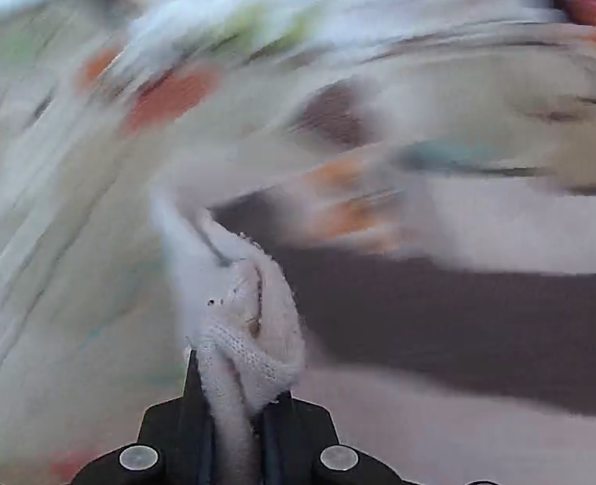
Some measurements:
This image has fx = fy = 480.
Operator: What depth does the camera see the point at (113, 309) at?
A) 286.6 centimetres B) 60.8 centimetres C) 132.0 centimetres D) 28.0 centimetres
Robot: D
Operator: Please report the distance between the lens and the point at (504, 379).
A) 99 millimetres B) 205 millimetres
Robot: B
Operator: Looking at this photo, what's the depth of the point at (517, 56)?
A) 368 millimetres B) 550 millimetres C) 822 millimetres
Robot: A
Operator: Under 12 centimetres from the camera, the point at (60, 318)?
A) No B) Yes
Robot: A
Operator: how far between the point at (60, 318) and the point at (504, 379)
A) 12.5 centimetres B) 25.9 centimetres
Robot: B
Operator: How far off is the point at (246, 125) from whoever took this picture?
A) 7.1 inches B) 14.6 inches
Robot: B
